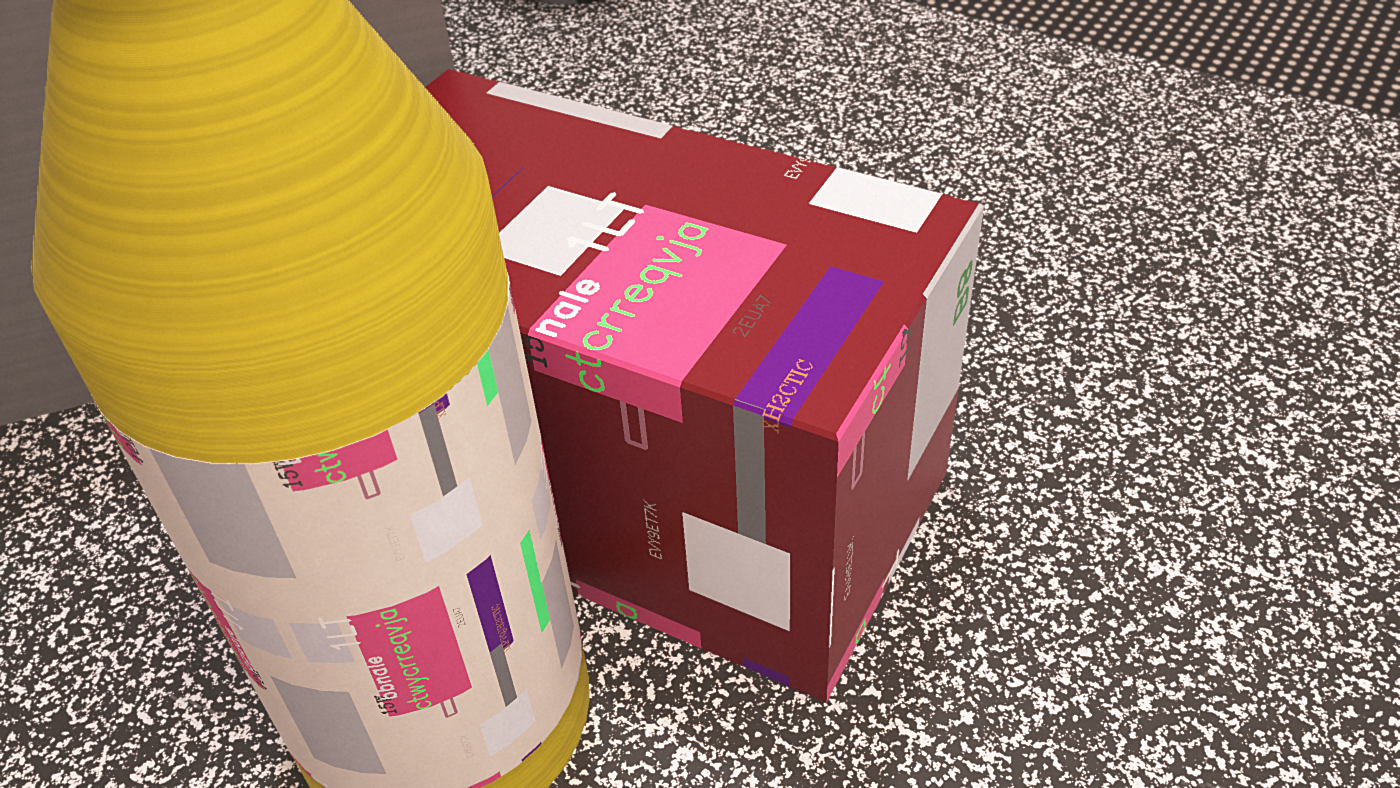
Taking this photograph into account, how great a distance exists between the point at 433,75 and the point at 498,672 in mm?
155

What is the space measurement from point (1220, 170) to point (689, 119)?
167 millimetres

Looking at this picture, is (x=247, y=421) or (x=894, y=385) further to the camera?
(x=894, y=385)

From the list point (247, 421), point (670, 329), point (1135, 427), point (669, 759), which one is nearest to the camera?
point (247, 421)

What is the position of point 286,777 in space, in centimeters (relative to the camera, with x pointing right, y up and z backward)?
(-8.2, -7.6, -24.1)

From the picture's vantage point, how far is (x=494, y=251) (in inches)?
6.60

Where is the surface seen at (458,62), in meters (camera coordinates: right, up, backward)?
(-0.087, 0.120, -0.440)

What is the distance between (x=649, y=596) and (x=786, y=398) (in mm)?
72

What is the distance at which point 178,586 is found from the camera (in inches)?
10.86

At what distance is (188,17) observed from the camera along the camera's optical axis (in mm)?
131

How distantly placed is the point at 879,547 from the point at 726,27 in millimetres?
264

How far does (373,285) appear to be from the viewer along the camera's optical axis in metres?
0.146

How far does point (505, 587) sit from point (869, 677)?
0.091 meters

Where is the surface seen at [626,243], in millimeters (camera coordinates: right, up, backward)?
(-14, 28, -230)

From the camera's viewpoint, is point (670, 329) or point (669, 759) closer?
point (670, 329)

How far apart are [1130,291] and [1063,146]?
0.072 meters

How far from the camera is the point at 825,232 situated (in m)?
0.230

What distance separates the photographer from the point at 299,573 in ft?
0.561

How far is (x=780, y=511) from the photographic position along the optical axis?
212 mm

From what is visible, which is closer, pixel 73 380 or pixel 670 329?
pixel 670 329

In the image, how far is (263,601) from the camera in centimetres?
17.7

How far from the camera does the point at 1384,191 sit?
359mm

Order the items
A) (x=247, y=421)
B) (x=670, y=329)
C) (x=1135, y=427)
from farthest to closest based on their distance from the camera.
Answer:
(x=1135, y=427) → (x=670, y=329) → (x=247, y=421)
